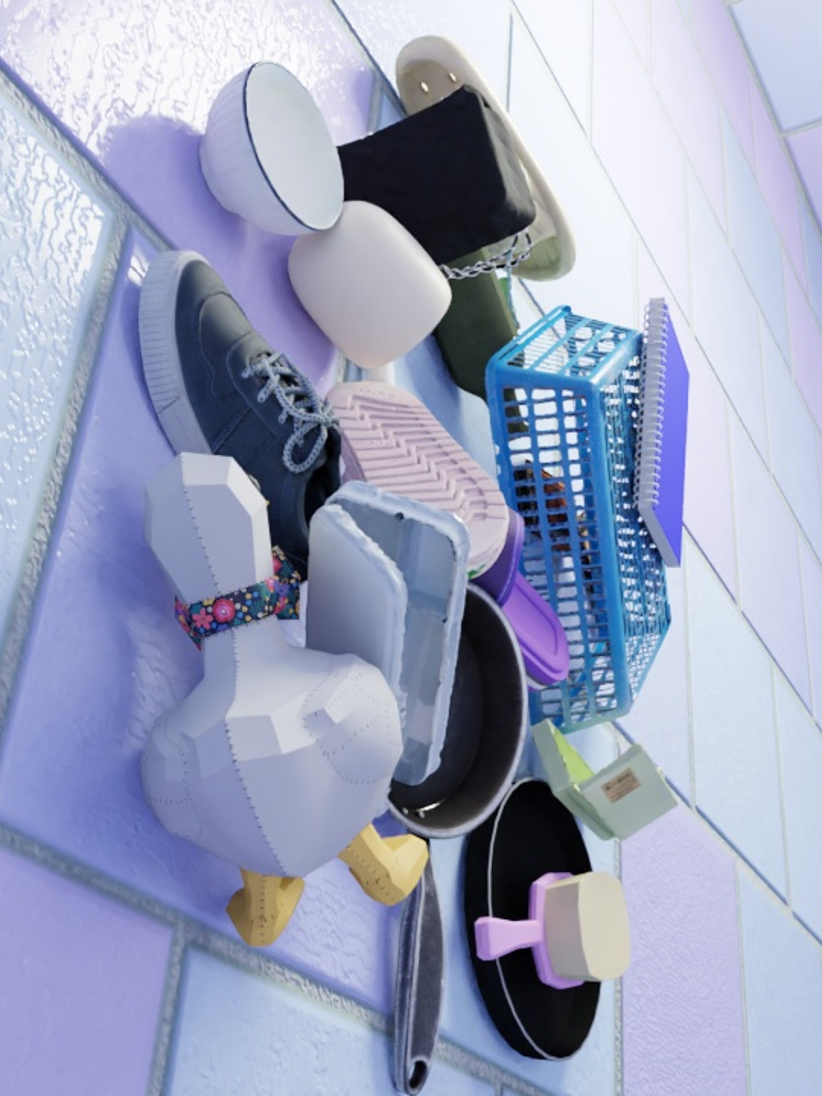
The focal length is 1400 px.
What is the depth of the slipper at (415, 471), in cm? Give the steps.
Edge pixels: (326, 397), (507, 535)
True size parallel to the image plane ≈ 15.9 cm
Size in the image = √((507 - 326)² + (535 - 397)²) = 228 px
Depth = focal length × true size / size in the image = 1400 × 15.9 / 228 = 97.6 cm
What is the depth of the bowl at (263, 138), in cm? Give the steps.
Edge pixels: (271, 62), (271, 234)
True size parallel to the image plane ≈ 11.9 cm
Size in the image = 234 - 62 = 172 px
Depth = focal length × true size / size in the image = 1400 × 11.9 / 172 = 96.9 cm
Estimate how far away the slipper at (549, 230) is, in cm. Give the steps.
Edge pixels: (409, 41), (565, 274)
True size parallel to the image plane ≈ 26.1 cm
Size in the image = √((565 - 409)² + (274 - 41)²) = 280 px
Depth = focal length × true size / size in the image = 1400 × 26.1 / 280 = 130.5 cm
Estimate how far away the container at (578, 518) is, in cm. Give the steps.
Edge pixels: (558, 307), (603, 723)
True size parallel to the image plane ≈ 38.5 cm
Size in the image = √((603 - 558)² + (723 - 307)²) = 418 px
Depth = focal length × true size / size in the image = 1400 × 38.5 / 418 = 128.9 cm
